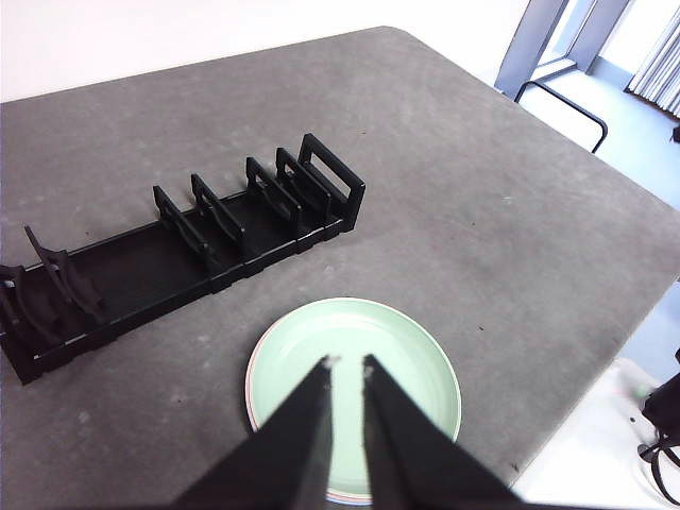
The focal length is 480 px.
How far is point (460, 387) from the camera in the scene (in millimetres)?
528

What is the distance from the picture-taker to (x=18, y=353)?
409 mm

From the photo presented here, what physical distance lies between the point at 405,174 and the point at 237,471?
0.716 meters

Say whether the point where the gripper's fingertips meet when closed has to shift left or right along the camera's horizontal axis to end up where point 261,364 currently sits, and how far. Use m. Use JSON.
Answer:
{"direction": "left", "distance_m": 0.086}

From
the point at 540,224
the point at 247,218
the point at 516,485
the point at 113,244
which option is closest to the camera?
the point at 516,485

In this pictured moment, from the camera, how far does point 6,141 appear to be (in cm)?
63.0

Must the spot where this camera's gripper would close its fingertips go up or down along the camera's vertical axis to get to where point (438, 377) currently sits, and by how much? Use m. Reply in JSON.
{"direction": "down", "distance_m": 0.099}

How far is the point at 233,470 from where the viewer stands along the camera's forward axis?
0.247 feet

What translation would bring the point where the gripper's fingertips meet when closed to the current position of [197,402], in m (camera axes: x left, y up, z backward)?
(0.143, -0.109, -0.333)

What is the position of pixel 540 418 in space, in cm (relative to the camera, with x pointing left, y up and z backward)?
(-20.6, -17.5, -52.2)

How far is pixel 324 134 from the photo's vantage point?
793mm

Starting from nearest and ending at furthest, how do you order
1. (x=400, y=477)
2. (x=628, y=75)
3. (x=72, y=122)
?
1. (x=400, y=477)
2. (x=72, y=122)
3. (x=628, y=75)

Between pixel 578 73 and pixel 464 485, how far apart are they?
148.37 inches

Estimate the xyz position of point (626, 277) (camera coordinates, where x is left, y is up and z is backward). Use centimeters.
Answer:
(-40.3, -3.3, -70.4)

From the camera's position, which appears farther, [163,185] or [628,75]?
[628,75]

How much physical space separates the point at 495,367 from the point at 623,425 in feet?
0.490

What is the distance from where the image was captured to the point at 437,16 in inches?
49.56

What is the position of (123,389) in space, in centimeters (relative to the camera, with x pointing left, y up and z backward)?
(20.8, -12.4, -45.0)

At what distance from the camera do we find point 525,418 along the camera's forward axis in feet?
1.696

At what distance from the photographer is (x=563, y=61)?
10.526 ft

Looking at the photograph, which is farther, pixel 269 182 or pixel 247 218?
pixel 247 218

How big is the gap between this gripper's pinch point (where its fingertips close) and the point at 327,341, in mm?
405

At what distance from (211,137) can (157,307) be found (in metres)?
0.325

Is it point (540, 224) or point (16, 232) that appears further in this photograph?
point (540, 224)

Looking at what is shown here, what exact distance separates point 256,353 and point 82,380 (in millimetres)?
159

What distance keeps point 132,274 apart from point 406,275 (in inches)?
12.75

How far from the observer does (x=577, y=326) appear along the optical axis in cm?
62.1
